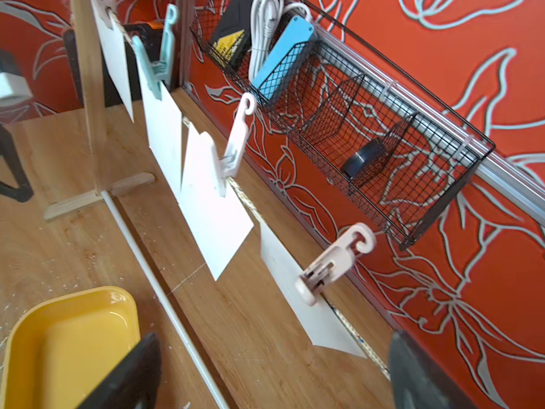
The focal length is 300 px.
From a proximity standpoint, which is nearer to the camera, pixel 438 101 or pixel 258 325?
pixel 438 101

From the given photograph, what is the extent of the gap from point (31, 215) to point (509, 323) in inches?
35.77

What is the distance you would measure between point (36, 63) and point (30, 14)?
11.2cm

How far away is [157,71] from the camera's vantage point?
25.7cm

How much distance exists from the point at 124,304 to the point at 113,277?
0.273ft

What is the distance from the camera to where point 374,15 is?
483 millimetres

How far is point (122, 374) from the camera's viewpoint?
0.263ft

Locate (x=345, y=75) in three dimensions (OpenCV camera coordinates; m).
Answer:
(0.134, -0.223, 0.538)

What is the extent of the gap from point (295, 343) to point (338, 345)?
446 millimetres

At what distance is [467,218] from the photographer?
0.511 metres

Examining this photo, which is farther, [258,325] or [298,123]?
[298,123]

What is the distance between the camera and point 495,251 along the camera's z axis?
500 millimetres

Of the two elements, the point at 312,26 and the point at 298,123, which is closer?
the point at 312,26

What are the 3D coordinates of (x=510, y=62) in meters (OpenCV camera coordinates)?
(0.317, -0.176, 0.383)

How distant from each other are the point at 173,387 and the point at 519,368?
59.2 cm

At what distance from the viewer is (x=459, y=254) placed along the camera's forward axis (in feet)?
1.794

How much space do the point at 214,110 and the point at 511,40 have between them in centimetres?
76.6

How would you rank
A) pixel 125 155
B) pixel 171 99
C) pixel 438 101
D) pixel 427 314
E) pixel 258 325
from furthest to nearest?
1. pixel 125 155
2. pixel 427 314
3. pixel 258 325
4. pixel 438 101
5. pixel 171 99

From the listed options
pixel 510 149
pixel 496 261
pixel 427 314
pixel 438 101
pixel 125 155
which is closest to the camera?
pixel 510 149

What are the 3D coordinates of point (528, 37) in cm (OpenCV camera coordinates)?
(32.2, -19.7, 35.9)

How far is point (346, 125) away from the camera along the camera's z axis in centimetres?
61.0

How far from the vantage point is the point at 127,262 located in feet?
2.019

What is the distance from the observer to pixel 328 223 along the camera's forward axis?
0.767 metres
